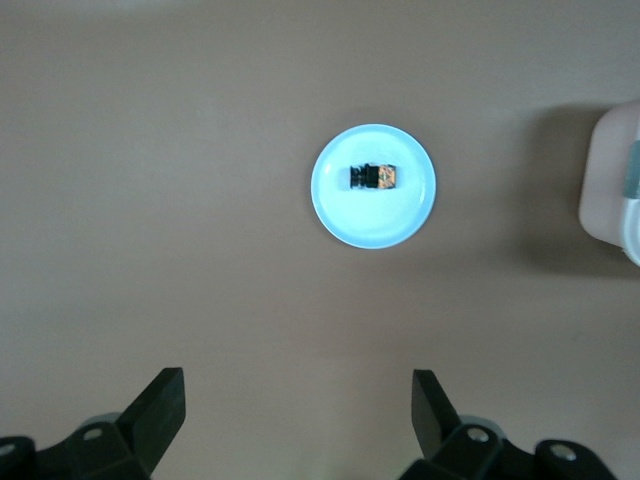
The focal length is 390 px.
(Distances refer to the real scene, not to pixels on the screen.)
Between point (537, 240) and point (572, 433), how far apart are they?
347 mm

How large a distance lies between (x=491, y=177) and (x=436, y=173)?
0.084 metres

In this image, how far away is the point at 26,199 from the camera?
0.637 m

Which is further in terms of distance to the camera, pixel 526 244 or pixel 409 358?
pixel 409 358

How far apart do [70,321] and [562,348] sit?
83.6 cm

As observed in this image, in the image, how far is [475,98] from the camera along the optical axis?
1.872 feet

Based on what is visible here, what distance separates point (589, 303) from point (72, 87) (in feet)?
2.909

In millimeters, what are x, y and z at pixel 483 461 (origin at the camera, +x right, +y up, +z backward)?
(39, -53, -94)

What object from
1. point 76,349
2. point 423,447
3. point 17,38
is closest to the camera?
point 423,447

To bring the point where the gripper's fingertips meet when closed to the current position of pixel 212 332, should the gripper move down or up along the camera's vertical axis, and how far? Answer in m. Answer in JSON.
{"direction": "down", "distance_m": 0.088}

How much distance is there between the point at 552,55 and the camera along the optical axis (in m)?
0.554

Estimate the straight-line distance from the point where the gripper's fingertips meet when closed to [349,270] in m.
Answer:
0.467

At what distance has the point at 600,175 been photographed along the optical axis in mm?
524

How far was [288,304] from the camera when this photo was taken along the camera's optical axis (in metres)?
0.644

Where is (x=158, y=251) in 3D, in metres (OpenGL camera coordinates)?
(-0.273, -0.012, -0.640)

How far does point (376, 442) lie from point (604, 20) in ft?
2.438

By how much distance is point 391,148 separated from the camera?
1.910 feet

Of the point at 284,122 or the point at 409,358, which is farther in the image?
the point at 409,358

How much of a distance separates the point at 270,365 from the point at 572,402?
1.687 ft

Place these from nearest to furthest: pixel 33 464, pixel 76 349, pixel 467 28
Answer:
pixel 33 464, pixel 467 28, pixel 76 349

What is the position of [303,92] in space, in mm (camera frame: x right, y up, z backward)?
(-30, 229, -583)

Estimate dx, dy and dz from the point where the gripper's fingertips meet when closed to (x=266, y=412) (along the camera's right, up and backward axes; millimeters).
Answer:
(-90, -235, -518)

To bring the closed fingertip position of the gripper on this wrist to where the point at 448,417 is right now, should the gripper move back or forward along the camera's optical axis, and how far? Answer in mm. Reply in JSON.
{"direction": "back", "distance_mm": 48}

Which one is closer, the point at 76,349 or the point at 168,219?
the point at 168,219

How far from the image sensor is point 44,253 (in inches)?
25.66

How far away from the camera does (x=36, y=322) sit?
676 mm

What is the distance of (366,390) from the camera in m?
0.664
